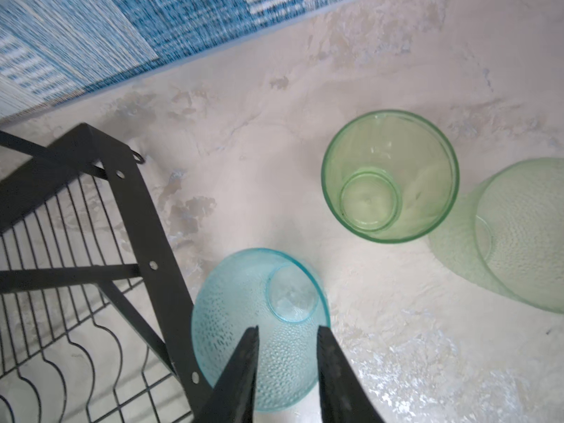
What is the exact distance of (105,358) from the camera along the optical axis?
25.2cm

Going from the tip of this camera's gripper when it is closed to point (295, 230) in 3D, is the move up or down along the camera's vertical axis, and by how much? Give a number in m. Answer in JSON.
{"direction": "up", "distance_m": 0.031}

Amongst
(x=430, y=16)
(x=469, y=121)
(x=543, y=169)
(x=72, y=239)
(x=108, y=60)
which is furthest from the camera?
(x=108, y=60)

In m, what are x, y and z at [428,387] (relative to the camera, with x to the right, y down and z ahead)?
(0.128, 0.143, 0.205)

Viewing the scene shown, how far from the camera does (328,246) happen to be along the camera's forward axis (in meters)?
0.240

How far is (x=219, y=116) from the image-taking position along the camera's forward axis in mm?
290

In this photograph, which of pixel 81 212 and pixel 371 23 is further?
pixel 81 212

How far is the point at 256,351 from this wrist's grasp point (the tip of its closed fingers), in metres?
0.012

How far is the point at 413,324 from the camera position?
21.4 cm

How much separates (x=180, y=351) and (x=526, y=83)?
0.389 meters

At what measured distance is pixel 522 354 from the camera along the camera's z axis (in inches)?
7.65

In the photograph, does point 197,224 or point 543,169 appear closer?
point 543,169

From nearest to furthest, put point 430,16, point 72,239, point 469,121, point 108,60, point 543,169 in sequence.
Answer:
point 543,169
point 469,121
point 430,16
point 72,239
point 108,60

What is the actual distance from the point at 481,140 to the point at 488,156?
0.63 inches

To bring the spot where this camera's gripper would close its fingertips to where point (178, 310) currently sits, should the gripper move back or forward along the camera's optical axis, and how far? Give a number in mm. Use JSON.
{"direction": "forward", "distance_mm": 121}

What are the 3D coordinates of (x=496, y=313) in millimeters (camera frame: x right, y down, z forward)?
(187, 82, 202)

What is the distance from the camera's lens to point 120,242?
289 millimetres

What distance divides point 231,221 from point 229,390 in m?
0.209

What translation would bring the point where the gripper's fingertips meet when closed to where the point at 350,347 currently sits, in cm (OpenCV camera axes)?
(6.3, 7.0, 12.8)

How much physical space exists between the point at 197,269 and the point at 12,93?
37.9 cm

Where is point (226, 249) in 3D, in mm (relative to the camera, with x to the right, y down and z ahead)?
(-60, 39, 262)

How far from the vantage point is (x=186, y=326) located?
21.4cm

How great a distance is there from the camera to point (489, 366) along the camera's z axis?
0.198 m

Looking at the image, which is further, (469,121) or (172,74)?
(172,74)

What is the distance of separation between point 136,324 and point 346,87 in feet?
0.940

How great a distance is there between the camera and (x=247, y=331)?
0.298 feet

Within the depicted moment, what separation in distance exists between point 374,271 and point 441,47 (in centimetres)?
23.1
